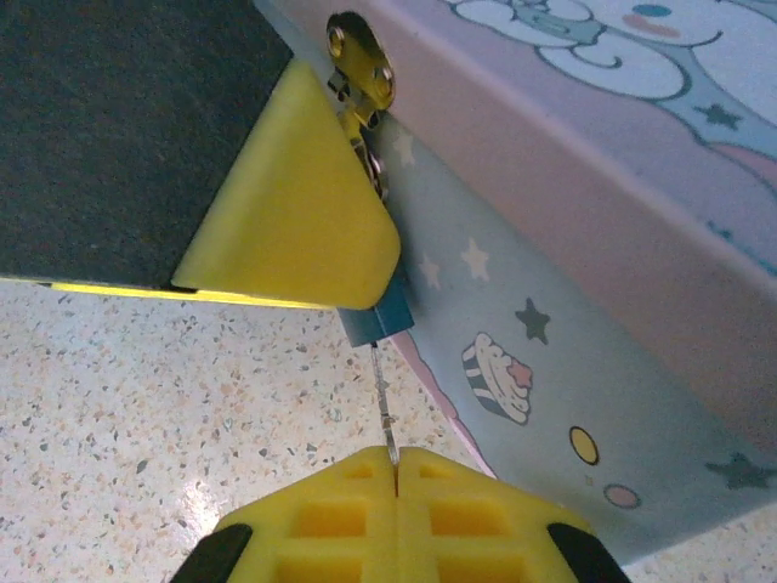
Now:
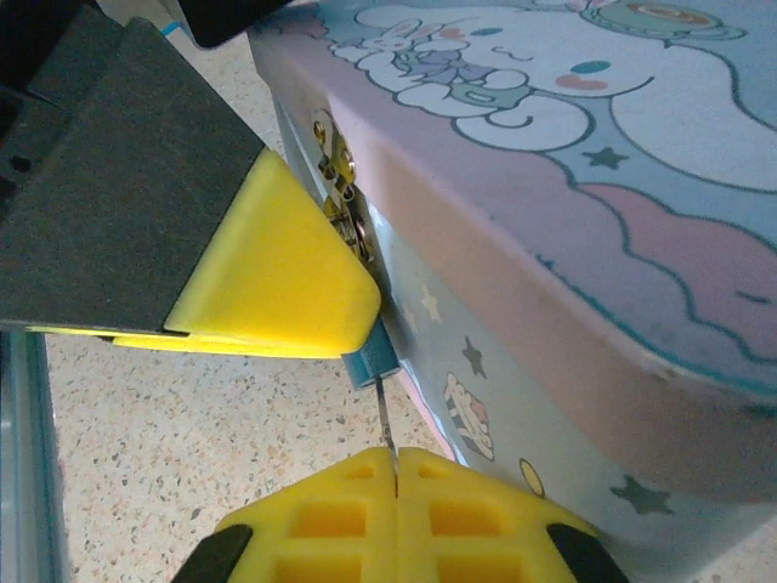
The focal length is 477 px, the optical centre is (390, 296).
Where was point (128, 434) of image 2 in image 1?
[40, 395]
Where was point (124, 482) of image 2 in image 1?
[43, 447]
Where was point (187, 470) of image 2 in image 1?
[125, 423]
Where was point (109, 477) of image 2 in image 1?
[22, 445]
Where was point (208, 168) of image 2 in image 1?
moved
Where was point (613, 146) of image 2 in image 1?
moved
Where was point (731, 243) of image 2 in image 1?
out of view
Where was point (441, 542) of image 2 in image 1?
on the gripper
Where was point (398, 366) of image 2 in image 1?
moved
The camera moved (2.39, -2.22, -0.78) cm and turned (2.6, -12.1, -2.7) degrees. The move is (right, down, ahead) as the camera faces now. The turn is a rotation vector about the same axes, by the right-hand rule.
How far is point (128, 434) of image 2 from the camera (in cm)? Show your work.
In image 1: (40, 395)
Lens distortion: small
Without the rotation = (40, 395) rotated by (-2.6, 12.1, 2.7) degrees = (170, 392)
Parallax in x = 170 − 128 = 42 px
Pixels from centre = 170 − 390 = -220 px
Depth = (focal length × move right − pixels from centre × move ahead) / parallax = (477 × 2.39 − (-220) × (-0.78)) / 42 = (1140.03 − 171.6) / 42 = 968.43 / 42 = 23.1 cm
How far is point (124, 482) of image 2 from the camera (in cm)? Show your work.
In image 1: (43, 447)
Lens distortion: small
Without the rotation = (43, 447) rotated by (-2.6, 12.1, 2.7) degrees = (169, 439)
Parallax in x = 169 − 124 = 45 px
Pixels from centre = 169 − 390 = -221 px
Depth = (focal length × move right − pixels from centre × move ahead) / parallax = (477 × 2.39 − (-221) × (-0.78)) / 45 = (1140.03 − 172.38) / 45 = 967.65 / 45 = 21.5 cm
